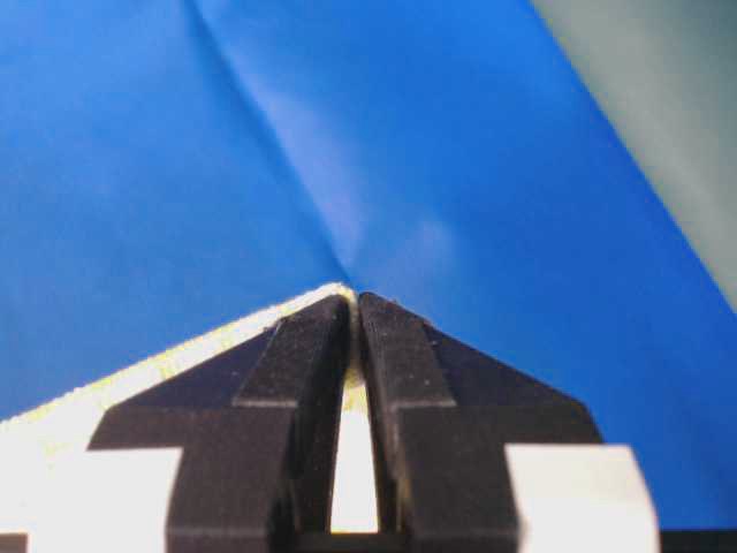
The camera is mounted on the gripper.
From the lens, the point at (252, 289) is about 28.5 centimeters away.
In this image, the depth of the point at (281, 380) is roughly 9.7 centimeters.
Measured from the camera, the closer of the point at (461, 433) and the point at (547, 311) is the point at (461, 433).
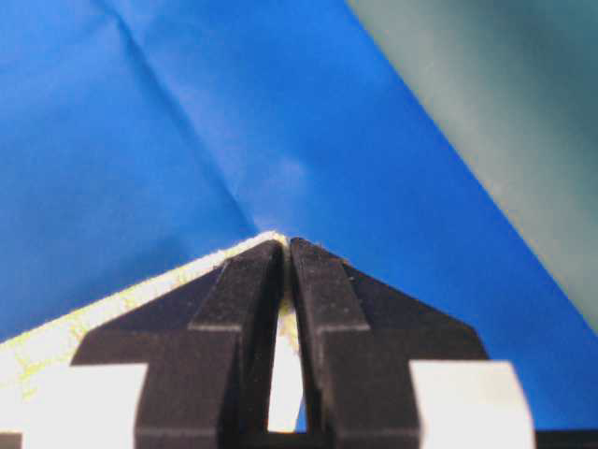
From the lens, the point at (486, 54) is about 35.1 centimeters away.
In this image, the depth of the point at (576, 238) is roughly 30.4 centimeters.
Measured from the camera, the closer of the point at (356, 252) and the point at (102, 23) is the point at (356, 252).
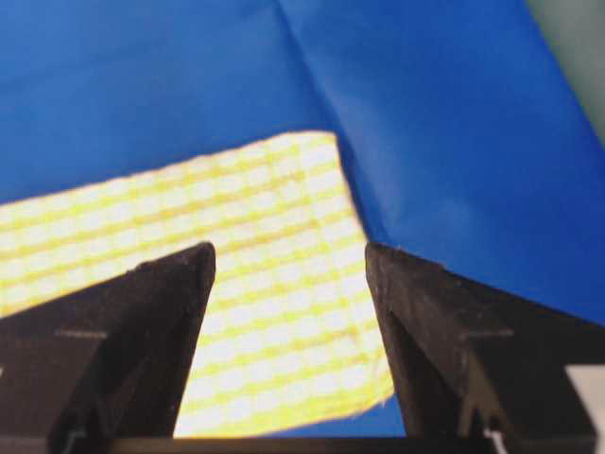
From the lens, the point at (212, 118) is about 32.6 centimeters away.
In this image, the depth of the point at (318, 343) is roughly 28.4 centimeters.
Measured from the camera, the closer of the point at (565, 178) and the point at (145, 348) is the point at (145, 348).
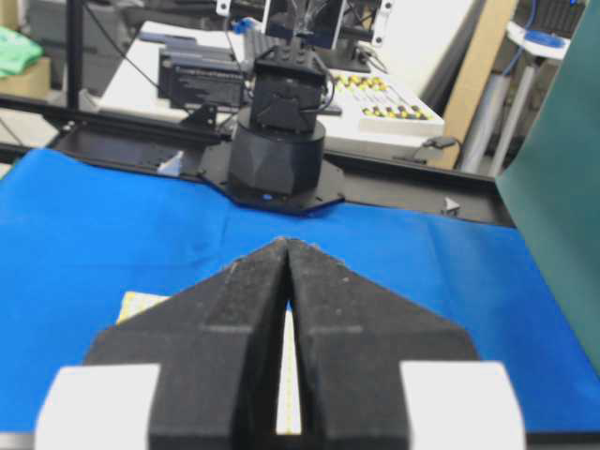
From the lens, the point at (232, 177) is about 83.8 centimeters away.
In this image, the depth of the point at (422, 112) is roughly 122.9 centimeters.
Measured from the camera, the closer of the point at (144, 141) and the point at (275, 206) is the point at (275, 206).
